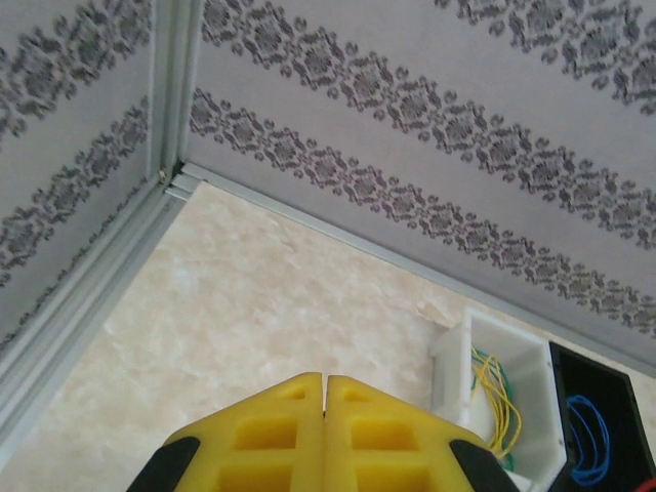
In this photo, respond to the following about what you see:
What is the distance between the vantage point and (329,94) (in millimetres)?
473

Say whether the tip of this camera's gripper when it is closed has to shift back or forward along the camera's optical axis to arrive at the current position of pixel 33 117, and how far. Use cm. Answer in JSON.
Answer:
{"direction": "forward", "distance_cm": 21.5}

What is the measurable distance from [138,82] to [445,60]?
1.088 feet

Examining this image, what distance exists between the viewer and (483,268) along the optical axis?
0.618 meters

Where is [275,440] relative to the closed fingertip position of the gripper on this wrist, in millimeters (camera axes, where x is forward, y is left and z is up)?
(-19, 9, -1)

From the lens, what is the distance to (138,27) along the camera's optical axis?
395 mm

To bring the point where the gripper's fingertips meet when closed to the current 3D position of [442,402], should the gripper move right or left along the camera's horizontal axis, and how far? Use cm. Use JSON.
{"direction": "right", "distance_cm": 13.6}

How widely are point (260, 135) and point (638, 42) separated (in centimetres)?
41.0

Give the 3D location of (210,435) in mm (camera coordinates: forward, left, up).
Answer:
(66, 18, -30)

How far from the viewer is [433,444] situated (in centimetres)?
6.3

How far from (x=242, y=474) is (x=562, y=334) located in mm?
726

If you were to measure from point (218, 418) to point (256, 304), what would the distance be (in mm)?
412

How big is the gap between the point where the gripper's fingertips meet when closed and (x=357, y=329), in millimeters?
418

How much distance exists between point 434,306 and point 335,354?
0.176 m

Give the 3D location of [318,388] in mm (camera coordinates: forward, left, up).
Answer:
(84, 1, -29)

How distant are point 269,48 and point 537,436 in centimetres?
52.0

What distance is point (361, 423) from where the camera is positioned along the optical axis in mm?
72

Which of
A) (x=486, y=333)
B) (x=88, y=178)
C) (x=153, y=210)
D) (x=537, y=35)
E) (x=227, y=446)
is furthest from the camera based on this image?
(x=153, y=210)

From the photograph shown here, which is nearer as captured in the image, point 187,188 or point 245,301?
point 245,301

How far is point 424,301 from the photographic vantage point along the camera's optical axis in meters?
0.569

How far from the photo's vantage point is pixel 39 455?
329mm

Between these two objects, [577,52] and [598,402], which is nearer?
[577,52]

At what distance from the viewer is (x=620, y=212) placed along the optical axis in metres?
0.497

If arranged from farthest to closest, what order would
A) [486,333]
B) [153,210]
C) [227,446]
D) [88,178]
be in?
[153,210] > [486,333] > [88,178] > [227,446]

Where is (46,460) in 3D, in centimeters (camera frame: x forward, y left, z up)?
(32.9, 22.7, -17.4)

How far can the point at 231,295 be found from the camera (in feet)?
1.550

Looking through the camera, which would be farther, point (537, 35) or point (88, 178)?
point (88, 178)
